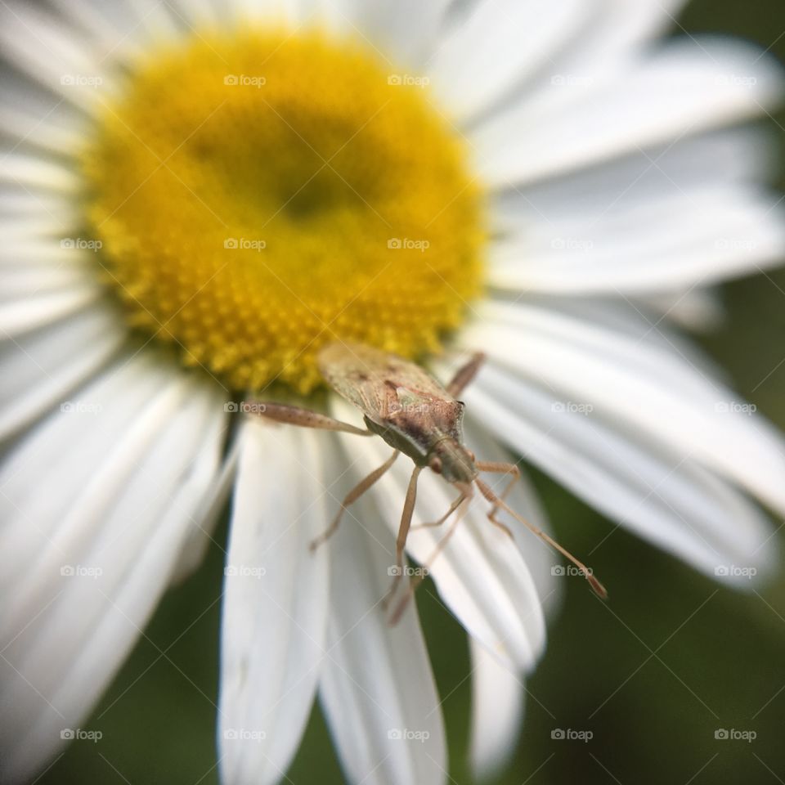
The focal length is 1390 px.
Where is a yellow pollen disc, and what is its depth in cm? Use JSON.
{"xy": [283, 204], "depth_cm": 5.8}
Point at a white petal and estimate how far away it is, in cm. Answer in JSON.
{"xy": [627, 474], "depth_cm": 5.1}
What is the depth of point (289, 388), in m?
0.05
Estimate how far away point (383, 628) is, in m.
0.05
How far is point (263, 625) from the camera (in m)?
0.05
